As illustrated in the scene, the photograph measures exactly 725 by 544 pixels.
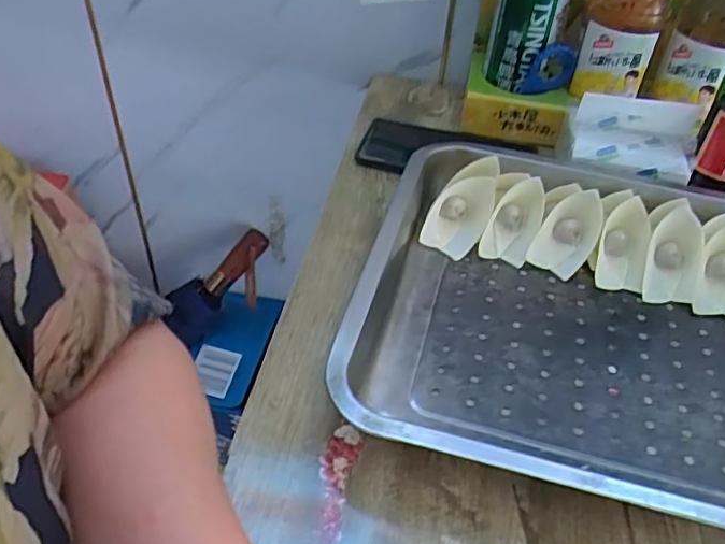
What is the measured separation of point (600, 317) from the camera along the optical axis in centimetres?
44.3

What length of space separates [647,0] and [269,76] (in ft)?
1.39

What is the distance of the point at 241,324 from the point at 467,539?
2.310ft

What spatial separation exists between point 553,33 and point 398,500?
0.46m

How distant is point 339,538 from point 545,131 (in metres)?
0.44

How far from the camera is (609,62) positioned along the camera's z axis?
562mm

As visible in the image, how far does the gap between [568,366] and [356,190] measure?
236mm

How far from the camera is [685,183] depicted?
502mm

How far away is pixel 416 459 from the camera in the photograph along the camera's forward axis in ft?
1.16

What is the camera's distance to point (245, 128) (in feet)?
2.60

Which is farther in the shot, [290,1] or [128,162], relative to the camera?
[128,162]

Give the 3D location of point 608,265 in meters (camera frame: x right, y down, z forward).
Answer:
(0.193, -0.005, 0.471)

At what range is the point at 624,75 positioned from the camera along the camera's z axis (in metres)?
0.56

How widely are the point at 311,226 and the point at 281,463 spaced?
0.56 meters

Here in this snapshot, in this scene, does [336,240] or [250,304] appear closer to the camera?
[336,240]

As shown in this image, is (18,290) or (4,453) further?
(18,290)

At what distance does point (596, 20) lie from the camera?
55.9 cm

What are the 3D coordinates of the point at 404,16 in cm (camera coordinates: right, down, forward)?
(4.6, -27.8, 65.8)

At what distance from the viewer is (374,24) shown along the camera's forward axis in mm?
670

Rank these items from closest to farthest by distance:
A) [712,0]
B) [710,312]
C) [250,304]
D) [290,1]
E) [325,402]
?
1. [325,402]
2. [710,312]
3. [712,0]
4. [290,1]
5. [250,304]

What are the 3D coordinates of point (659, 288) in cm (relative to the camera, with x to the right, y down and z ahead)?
(22.9, 1.3, 46.0)

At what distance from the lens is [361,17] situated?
662 mm

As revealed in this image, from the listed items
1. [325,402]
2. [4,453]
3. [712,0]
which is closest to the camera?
[4,453]
